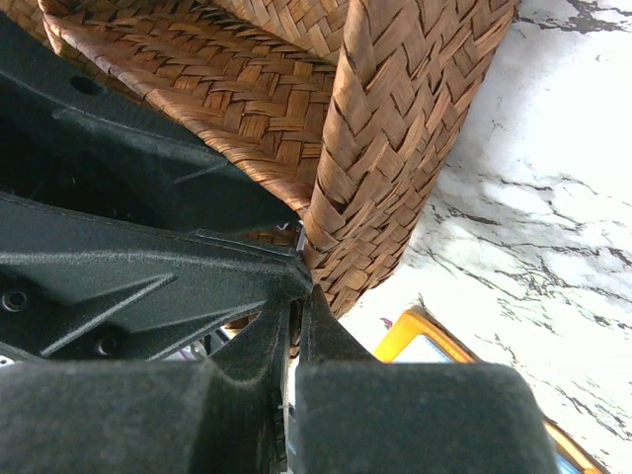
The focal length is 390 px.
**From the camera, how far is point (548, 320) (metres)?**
0.152

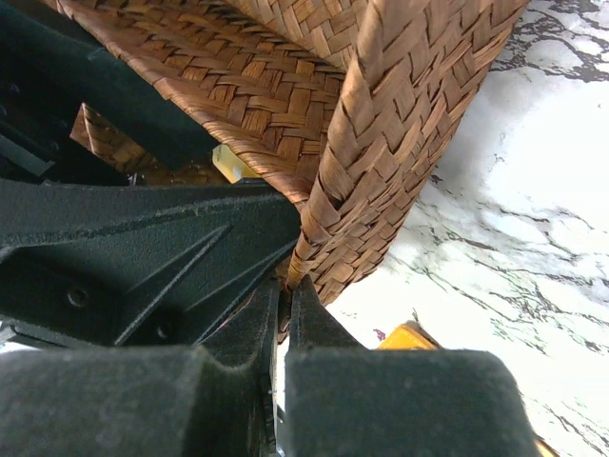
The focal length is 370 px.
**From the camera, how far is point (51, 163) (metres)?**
0.130

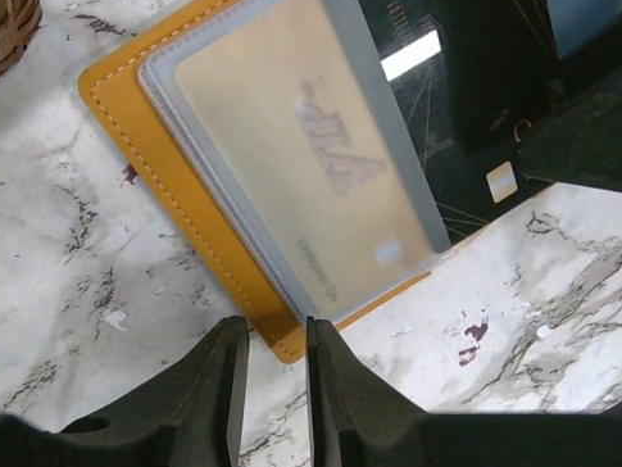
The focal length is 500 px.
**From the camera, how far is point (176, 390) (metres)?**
0.087

